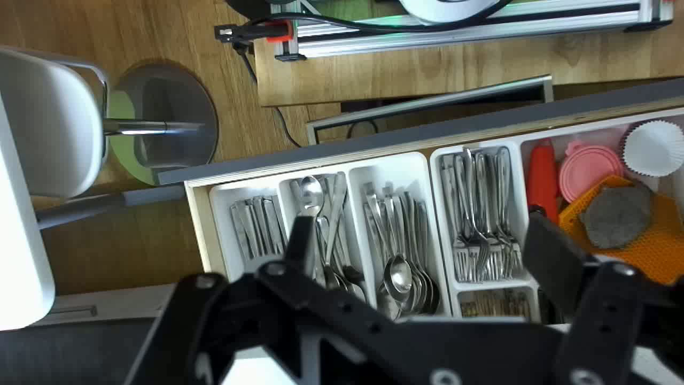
Query: Depth estimate for the surface at column 391, row 293, please. Tell me briefly.
Result: It's 25.1 inches away.
Query: What depth would a depth sensor at the camera report for the surface at column 508, row 113? Tell me briefly.
Result: The surface at column 508, row 113 sits about 20.5 inches away.
Query: How far does the camera sit from the surface at column 403, row 363? Tell me briefly.
Result: The camera is 2.9 inches from the surface at column 403, row 363.
Query: The surface at column 359, row 330 and the surface at column 461, row 193: which is further from the camera? Tell me briefly.
Result: The surface at column 461, row 193.
Query: Looking at this photo, what's the depth of the surface at column 579, row 339? Tell me briefly.
Result: Roughly 3.2 inches.
Query: Check whether the distance from the camera to the surface at column 368, row 296 is below 58 inches.
Result: yes
